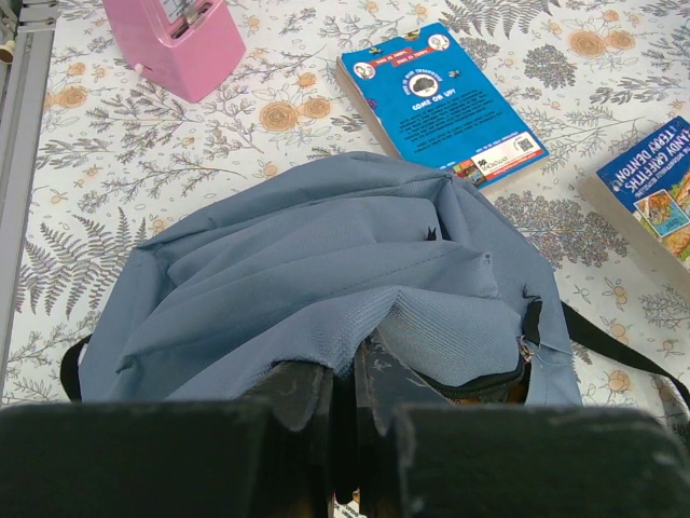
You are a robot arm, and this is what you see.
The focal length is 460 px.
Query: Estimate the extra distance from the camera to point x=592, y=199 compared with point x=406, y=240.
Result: Approx. 12.1 centimetres.
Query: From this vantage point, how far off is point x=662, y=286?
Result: Approx. 40.9 centimetres.
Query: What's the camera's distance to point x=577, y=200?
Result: Approx. 44.3 centimetres.
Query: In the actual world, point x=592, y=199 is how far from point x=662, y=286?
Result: Approx. 10.1 centimetres.
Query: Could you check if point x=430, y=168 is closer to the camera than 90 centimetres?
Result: Yes.
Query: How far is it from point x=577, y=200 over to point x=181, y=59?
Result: Approx. 40.5 centimetres.
